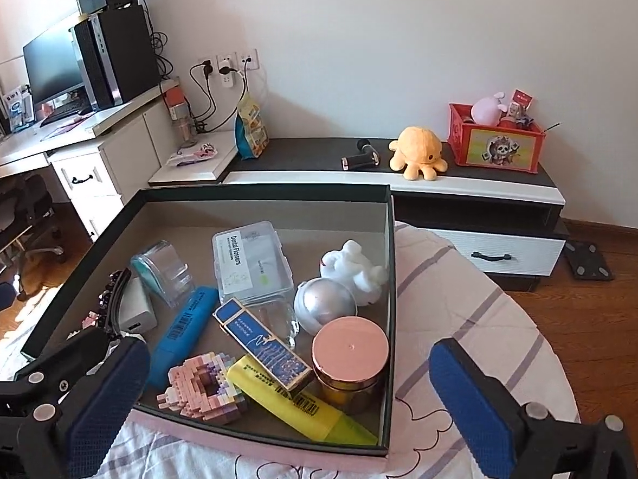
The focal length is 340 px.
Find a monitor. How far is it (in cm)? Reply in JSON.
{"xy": [50, 59], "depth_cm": 110.7}
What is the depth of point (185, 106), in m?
1.229
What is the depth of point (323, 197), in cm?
32.3
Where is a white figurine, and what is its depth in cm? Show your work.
Position in the image: (346, 265)
Edges: (330, 251), (380, 293)
Apparent span = √((380 − 330)² + (293 − 251)²) = 65 px
Physical span ≈ 4.8 cm
Distance = focal length × physical span / apparent span = 340 × 4.8 / 65 = 25.1 cm
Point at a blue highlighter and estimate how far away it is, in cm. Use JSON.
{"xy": [180, 339], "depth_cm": 24.7}
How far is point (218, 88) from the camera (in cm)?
124.4
